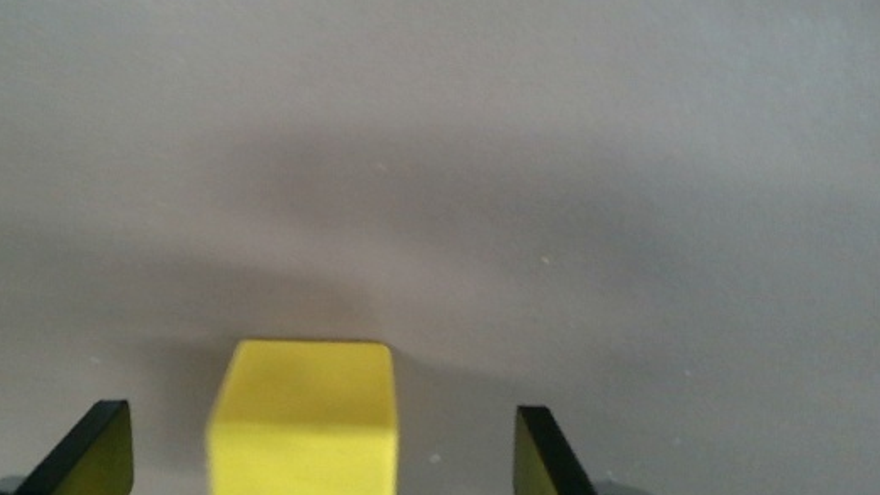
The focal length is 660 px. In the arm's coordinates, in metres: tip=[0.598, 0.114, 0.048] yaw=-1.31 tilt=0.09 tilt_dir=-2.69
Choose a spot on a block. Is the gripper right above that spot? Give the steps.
Block: pixel (303, 429)
Going straight down, the gripper lands at: (331, 384)
Offset right in the image ≈ -0.007 m
Offset up in the image ≈ -0.004 m
Image right, in the arm's axes = (cos(yaw), sin(yaw)) = (cos(-1.31), sin(-1.31)) = (0.258, -0.966)
Image up, in the arm's axes = (-sin(yaw), cos(yaw)) = (0.966, 0.258)
Move = offset right × image right + offset up × image up = -0.007 × (0.258, -0.966) + (-0.004) × (0.966, 0.258) = (-0.006, 0.006) m
New position = tip + move = (0.598, 0.114) + (-0.006, 0.006) = (0.592, 0.120) m
Length of the move = √((-0.006)² + 0.006²) = 0.008 m
Lined up (within 0.02 m)? 0.008 < 0.02, so yes
